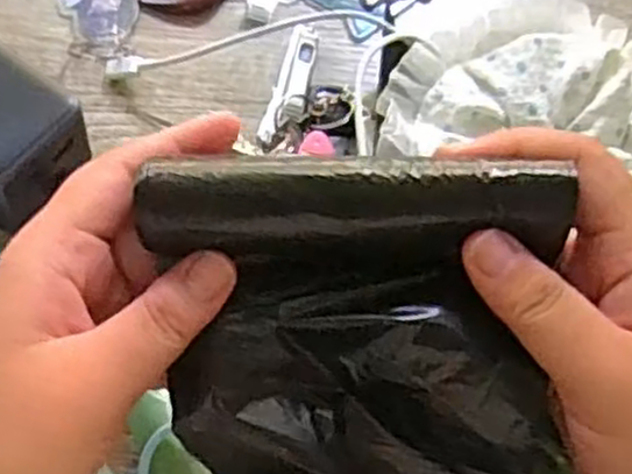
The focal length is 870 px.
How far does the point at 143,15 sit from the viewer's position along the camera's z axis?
0.433 meters

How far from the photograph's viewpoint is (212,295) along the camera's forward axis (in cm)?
25.9

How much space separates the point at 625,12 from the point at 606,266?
245 mm

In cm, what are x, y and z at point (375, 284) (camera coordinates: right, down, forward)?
(1.7, 1.5, 26.7)

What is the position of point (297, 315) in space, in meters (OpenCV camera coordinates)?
(-0.007, 0.024, 0.266)

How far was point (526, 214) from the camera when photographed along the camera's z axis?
263mm

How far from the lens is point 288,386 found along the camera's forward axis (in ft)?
0.884

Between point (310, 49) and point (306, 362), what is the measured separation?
0.645 ft

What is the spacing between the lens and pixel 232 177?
0.253 metres

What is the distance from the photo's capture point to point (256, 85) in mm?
426

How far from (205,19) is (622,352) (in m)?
0.273

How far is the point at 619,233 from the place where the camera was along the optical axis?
267 mm

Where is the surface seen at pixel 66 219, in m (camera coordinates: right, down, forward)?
(-0.075, -0.005, 0.254)

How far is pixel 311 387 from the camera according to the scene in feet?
0.891

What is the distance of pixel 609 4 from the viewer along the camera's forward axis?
0.469m
